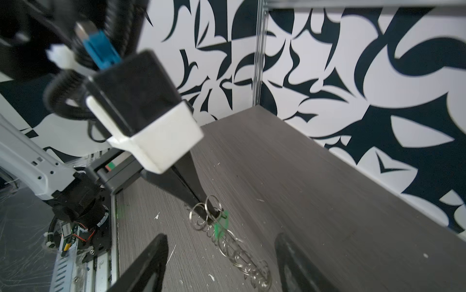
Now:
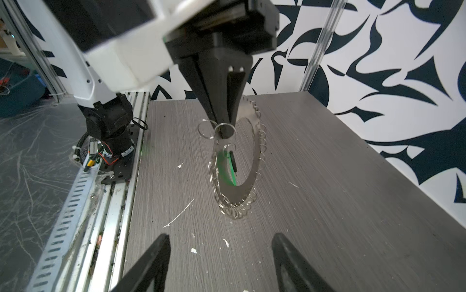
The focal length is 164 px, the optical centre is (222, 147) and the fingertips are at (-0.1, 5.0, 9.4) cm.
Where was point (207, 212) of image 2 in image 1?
[190, 254]
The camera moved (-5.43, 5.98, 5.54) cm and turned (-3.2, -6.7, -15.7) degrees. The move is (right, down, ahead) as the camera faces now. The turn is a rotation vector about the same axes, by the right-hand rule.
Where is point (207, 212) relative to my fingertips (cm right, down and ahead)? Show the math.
In image 1: (190, 254)
Lens distortion: small, but non-square pixels can throw off triangulation
Depth ≈ 34.4 cm
Right of the camera ≈ -3.3 cm
Down from the camera ≈ 12.8 cm
From the fingertips = (right, down, depth) − fingertips = (-3.3, 12.8, 34.4) − (-0.1, 5.0, 9.4) = (-3.2, 7.8, 25.0) cm
Between the fingers? no
